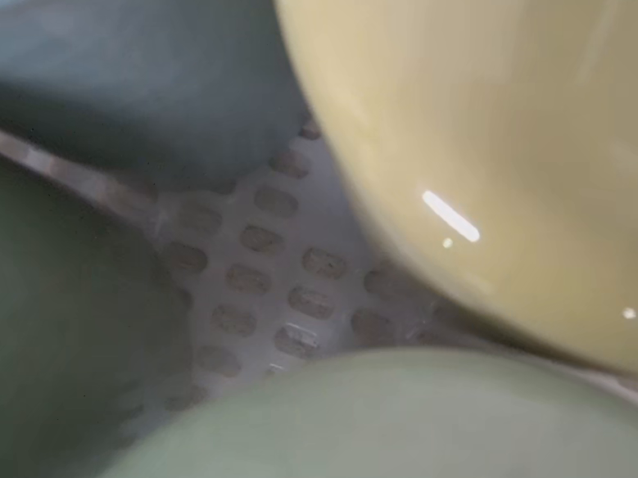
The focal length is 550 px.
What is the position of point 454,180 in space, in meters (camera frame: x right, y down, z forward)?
(0.011, -0.004, 0.044)

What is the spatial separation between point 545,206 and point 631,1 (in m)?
0.016

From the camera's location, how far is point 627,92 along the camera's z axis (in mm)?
40

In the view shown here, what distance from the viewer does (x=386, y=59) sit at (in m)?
0.045

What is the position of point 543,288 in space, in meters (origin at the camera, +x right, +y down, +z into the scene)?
(0.018, 0.004, 0.042)

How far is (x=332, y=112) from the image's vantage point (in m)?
0.047

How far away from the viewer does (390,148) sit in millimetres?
45

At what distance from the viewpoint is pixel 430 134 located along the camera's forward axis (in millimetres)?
44

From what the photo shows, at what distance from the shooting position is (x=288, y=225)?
14.2 centimetres

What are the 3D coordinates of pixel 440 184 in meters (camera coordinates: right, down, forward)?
(0.010, -0.004, 0.044)

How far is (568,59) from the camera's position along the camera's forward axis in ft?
0.133

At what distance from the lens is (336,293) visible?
0.138 meters

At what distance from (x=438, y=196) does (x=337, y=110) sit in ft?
0.036

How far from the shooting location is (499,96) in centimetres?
4.2
